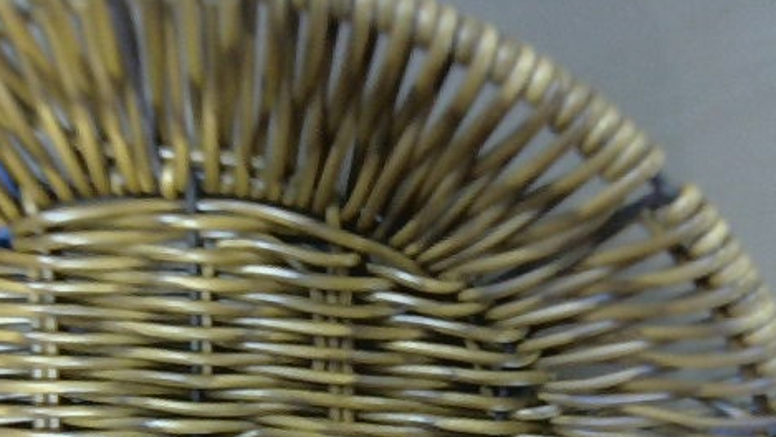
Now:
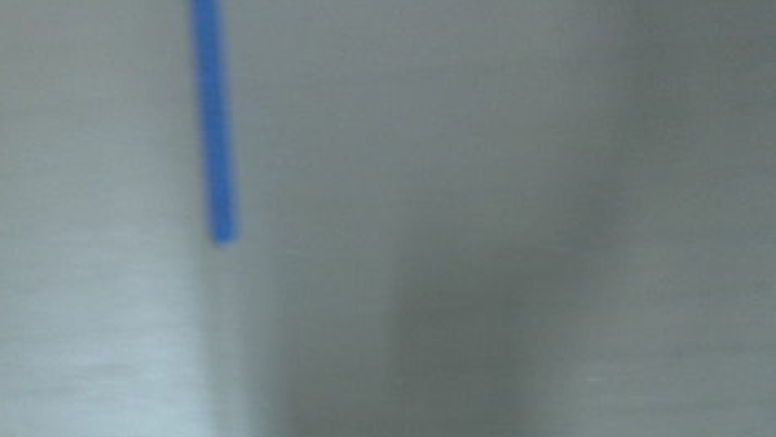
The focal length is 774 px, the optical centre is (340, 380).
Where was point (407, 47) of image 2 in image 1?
out of view
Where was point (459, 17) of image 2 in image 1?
out of view
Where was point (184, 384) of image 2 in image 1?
out of view
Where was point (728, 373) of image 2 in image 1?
out of view
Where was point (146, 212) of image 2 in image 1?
out of view
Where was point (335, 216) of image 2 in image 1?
out of view
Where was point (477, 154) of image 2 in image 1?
out of view
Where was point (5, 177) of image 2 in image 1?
out of view
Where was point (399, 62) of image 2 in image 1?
out of view
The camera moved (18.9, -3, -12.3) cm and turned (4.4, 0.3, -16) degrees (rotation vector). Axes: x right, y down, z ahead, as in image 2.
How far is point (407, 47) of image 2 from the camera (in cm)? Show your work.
In image 1: out of view, so can't triangulate
Depth ≈ 25.0 cm
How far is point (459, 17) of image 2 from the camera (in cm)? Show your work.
In image 1: out of view, so can't triangulate
Depth ≈ 24.7 cm
